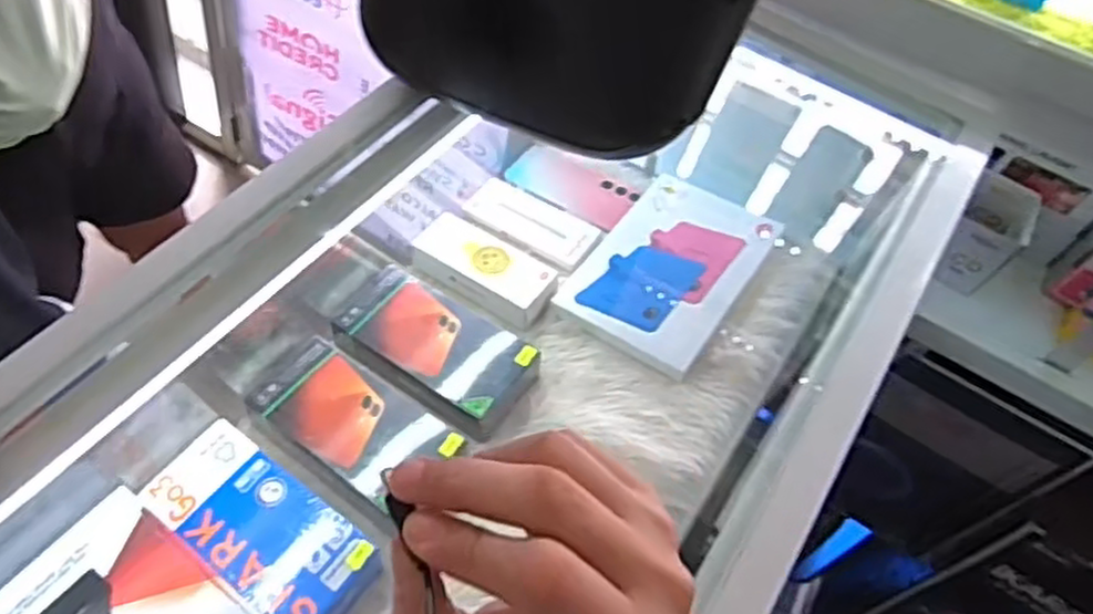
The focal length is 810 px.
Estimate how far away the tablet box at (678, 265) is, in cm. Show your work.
Endpoints: (716, 195), (615, 344)
Real size ~ 18.7 cm
Size in pixels = sqrt((716 - 615)**2 + (344 - 195)**2) = 180 px
Distance = focal length * real size / size in pixels = 810 * 18.7 / 180 = 84.2 cm
